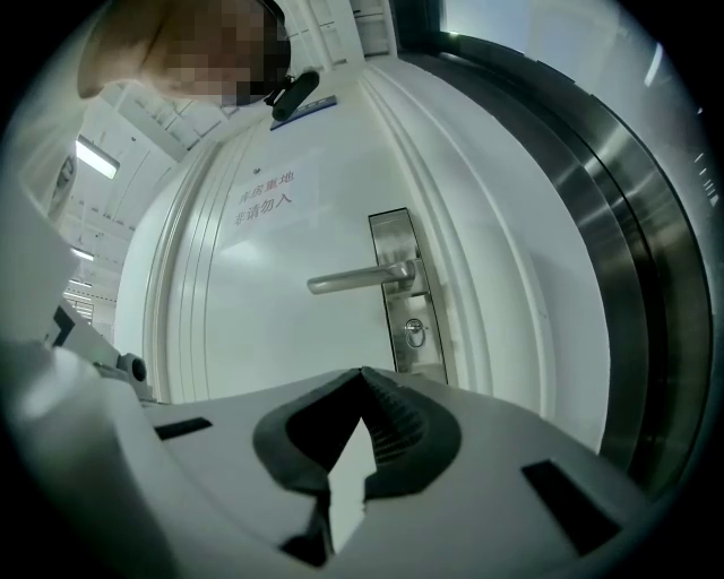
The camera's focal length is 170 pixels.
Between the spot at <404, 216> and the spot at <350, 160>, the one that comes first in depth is the spot at <404, 216>.
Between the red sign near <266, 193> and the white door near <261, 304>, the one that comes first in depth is the white door.
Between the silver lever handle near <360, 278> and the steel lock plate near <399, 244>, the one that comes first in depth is the silver lever handle.
